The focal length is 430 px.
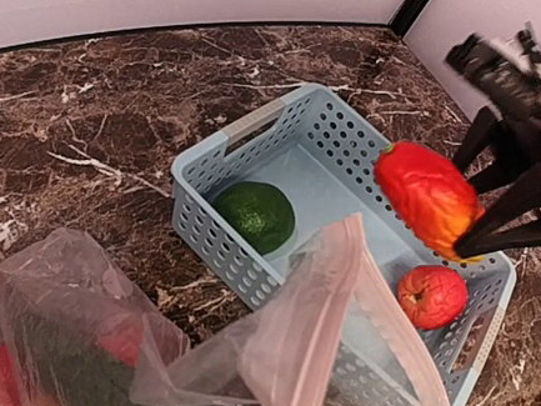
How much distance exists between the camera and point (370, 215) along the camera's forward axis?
0.469m

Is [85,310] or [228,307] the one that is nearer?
[85,310]

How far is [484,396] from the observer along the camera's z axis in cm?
39.0

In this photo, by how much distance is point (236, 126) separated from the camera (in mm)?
362

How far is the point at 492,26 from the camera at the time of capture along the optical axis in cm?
67.6

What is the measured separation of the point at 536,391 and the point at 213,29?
64.2cm

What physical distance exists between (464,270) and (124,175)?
36.5cm

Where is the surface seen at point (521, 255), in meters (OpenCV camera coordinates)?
(0.358, 0.076, 0.538)

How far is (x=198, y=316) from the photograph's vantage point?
347 mm

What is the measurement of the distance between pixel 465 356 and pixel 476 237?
0.780ft

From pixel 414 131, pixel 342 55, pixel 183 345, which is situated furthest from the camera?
pixel 342 55

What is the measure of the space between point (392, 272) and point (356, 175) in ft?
0.371

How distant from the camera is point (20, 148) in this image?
371 mm

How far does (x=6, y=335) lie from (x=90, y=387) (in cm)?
7.1

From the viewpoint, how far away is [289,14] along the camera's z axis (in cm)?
66.9

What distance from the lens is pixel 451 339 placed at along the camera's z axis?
376 mm

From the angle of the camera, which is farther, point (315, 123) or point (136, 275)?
point (315, 123)

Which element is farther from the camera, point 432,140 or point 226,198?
point 432,140

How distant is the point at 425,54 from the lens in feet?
2.682

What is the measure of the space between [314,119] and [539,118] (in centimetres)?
27.8

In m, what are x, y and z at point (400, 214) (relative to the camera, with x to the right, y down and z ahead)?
(0.080, 0.007, 0.256)

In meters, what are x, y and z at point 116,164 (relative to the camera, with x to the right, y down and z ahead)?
(-0.150, -0.037, 0.399)

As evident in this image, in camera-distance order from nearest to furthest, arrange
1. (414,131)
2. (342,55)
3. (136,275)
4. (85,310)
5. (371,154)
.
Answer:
(85,310), (136,275), (371,154), (414,131), (342,55)
